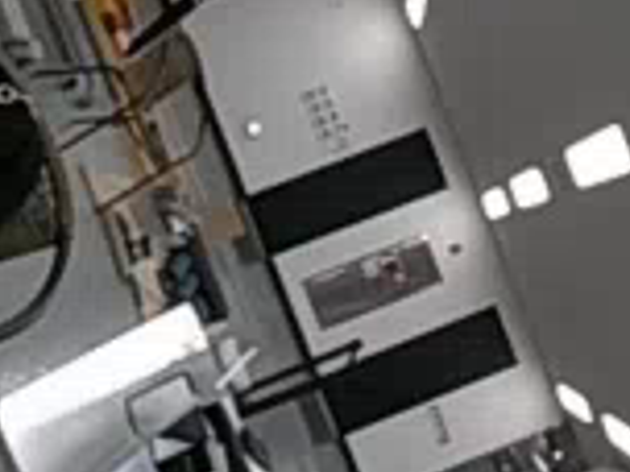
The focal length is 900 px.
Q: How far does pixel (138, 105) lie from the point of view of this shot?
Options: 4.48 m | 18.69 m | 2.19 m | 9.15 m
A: 4.48 m
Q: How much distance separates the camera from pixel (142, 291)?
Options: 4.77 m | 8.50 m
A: 4.77 m
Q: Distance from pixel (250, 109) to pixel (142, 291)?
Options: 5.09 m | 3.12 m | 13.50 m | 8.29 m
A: 5.09 m
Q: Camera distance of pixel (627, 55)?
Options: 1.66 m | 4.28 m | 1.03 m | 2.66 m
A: 4.28 m
